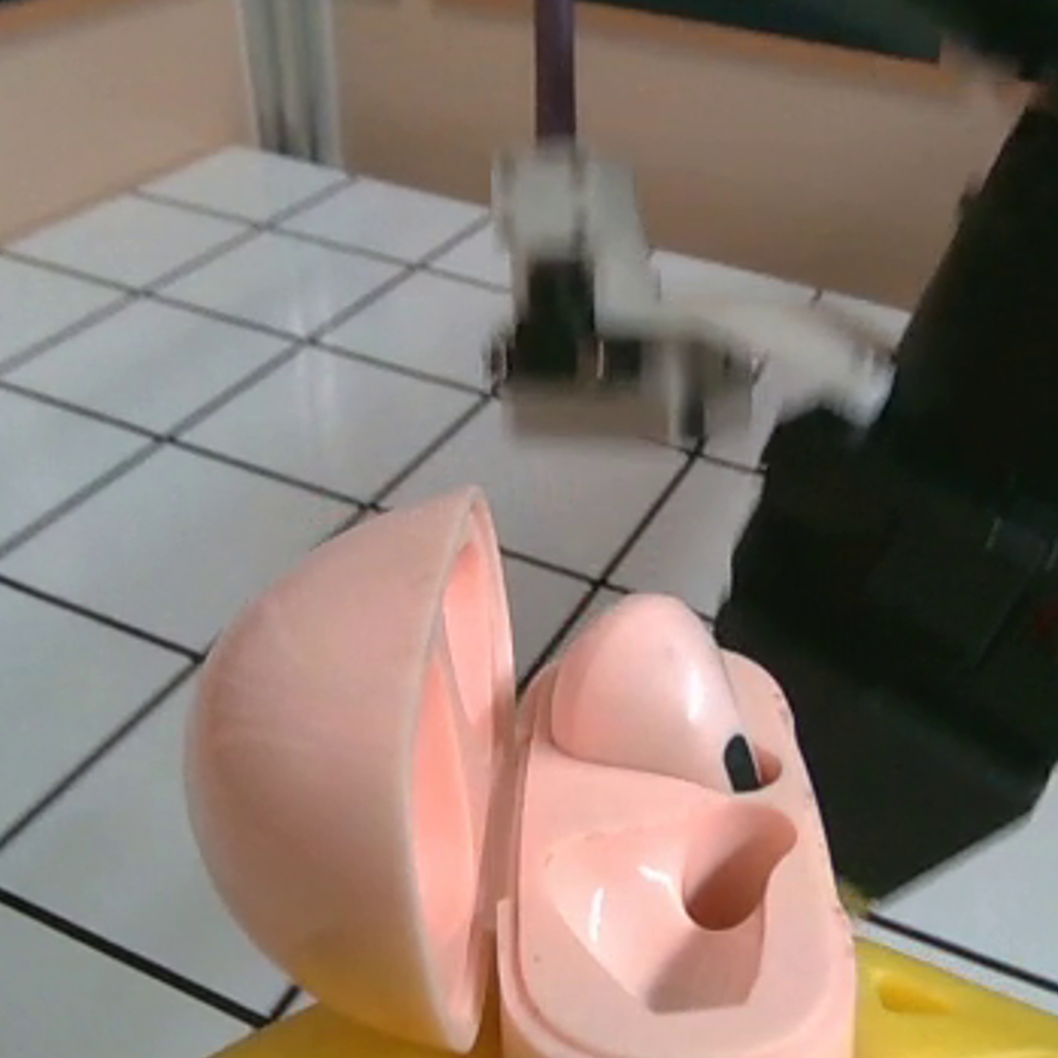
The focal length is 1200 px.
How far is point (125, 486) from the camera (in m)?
0.470
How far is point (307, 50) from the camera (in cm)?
76.6
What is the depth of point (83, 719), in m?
0.373
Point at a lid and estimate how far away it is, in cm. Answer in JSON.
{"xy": [356, 695], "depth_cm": 6.4}
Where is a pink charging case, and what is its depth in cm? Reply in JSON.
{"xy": [398, 826], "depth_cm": 5.9}
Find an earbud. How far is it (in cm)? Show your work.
Pixel: (641, 701)
Edges: (560, 664), (734, 703)
Size in the image = sqrt((734 - 560)**2 + (703 - 664)**2) = 178 px
Actual size ~ 1.3 cm
Depth = focal length * actual size / size in the image = 1200 * 1.3 / 178 = 8.8 cm
